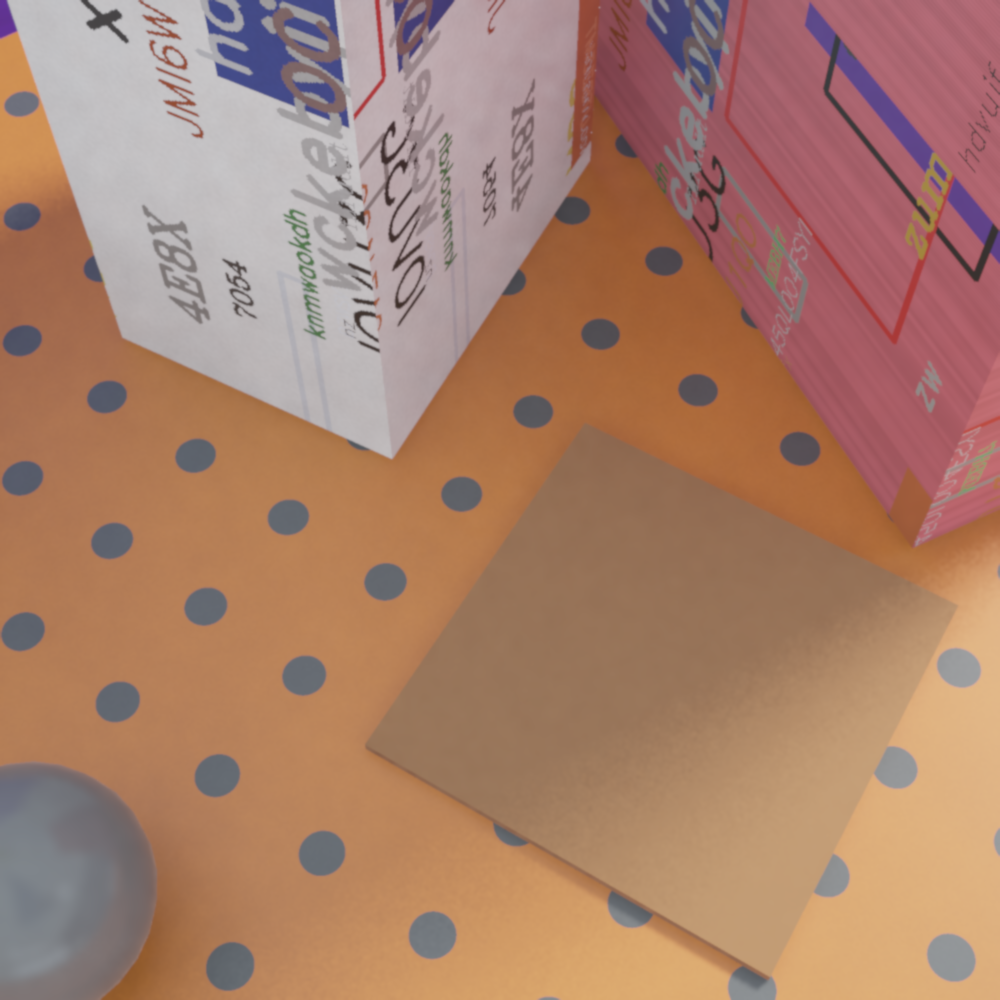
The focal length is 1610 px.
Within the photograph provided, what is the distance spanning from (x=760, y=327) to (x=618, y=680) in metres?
0.091

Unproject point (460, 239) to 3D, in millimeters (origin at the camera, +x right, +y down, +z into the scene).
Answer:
(-8, -51, 318)

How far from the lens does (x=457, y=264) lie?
322mm

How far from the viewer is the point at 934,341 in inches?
11.19

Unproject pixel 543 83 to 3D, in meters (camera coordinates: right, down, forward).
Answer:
(0.009, -0.084, 0.325)

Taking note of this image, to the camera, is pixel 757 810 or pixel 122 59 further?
pixel 757 810

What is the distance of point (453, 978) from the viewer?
28.1 centimetres

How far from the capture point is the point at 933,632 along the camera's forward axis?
1.024ft

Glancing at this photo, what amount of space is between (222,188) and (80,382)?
80mm

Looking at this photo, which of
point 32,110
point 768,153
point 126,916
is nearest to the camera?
point 126,916

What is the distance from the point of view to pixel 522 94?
12.44 inches

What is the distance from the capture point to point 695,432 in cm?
33.9

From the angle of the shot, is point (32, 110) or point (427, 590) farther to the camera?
point (32, 110)

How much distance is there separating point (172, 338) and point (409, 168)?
0.084m

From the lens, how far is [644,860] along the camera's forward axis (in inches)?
11.38

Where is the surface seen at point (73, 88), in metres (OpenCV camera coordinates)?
(-0.075, -0.072, 0.282)

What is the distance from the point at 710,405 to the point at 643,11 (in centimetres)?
8.5

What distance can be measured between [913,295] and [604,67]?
0.122m

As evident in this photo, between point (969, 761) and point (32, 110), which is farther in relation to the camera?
point (32, 110)

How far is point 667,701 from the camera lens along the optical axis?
1.000ft

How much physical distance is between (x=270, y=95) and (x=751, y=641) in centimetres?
13.7

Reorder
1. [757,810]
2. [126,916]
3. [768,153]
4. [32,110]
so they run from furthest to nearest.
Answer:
[32,110], [768,153], [757,810], [126,916]

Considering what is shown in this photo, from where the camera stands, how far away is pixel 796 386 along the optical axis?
34.5cm
